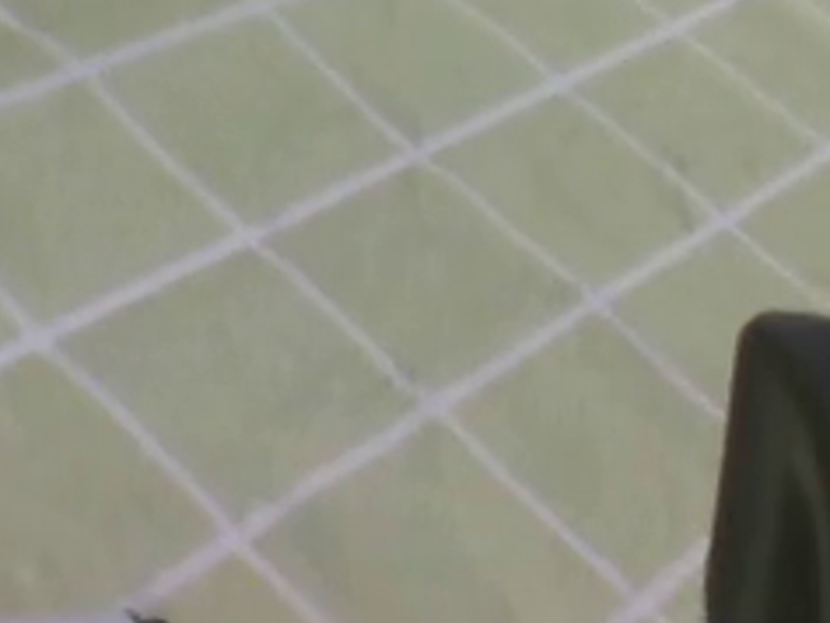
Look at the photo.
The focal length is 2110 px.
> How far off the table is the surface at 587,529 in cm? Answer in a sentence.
Relative to the table, the height of the surface at 587,529 is 0.0 cm.
